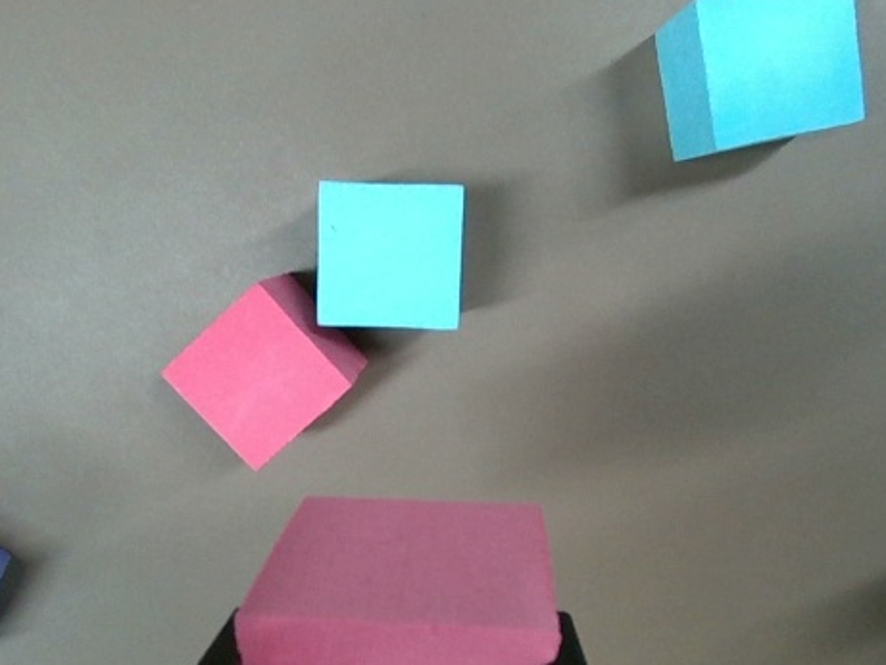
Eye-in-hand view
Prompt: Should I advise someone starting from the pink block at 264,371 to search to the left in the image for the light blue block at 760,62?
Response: No

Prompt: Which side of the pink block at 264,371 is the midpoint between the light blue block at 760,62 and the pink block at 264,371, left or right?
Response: Right

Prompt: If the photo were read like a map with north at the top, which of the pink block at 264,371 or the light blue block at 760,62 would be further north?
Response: The light blue block

